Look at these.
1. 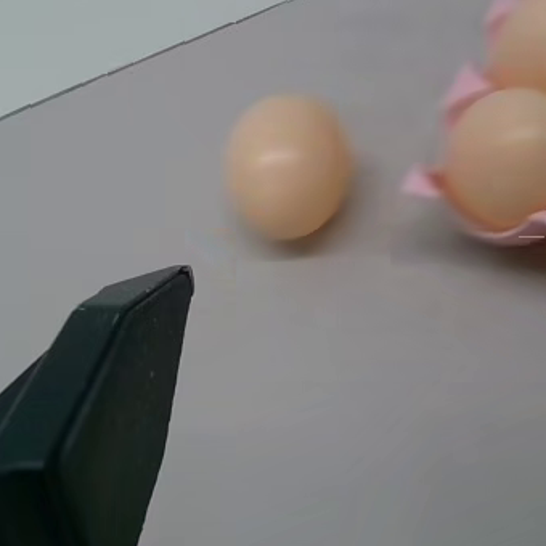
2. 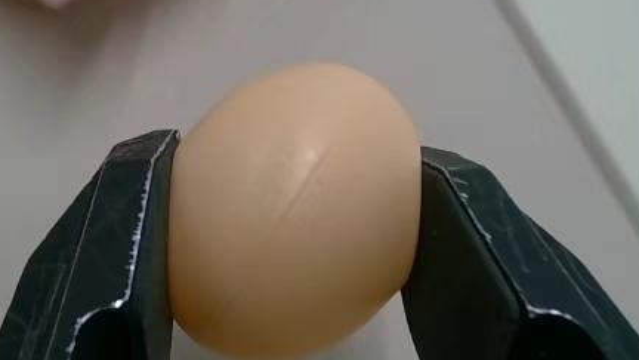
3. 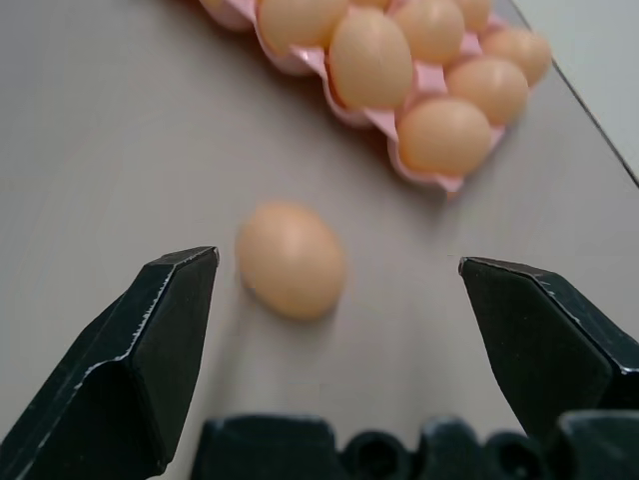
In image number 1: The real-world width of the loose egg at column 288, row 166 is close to 37 millimetres.
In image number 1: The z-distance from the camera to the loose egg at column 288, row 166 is 173 millimetres.
